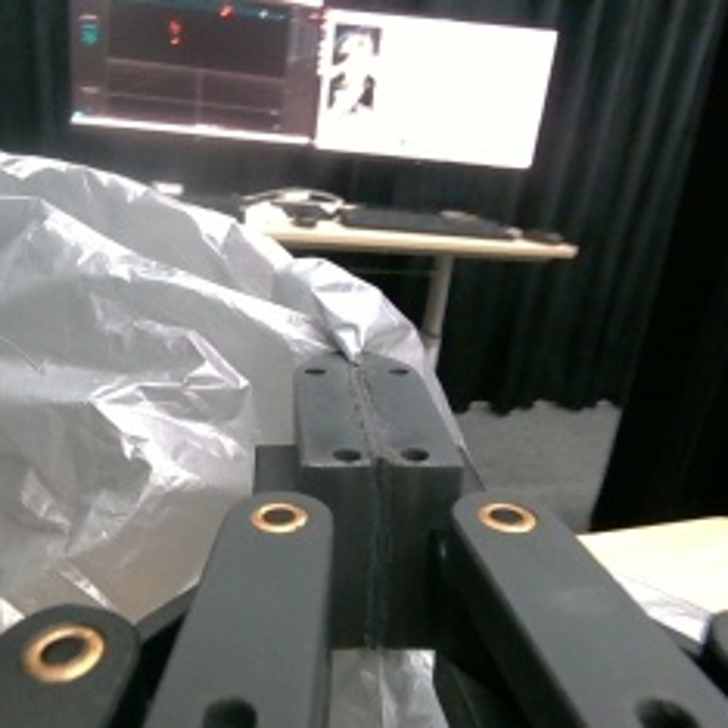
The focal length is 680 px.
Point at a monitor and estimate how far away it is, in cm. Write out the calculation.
Position in the image: (303, 73)
Endpoints: (74, 51), (541, 98)
Size in pixels = √((541 - 74)² + (98 - 51)²) = 469 px
Real size ≈ 115.6 cm
Distance from the camera = focal length × real size / size in pixels = 680 × 115.6 / 469 = 167.6 cm
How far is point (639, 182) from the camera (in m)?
2.301
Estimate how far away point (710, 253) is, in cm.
136.5
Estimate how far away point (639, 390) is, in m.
1.458
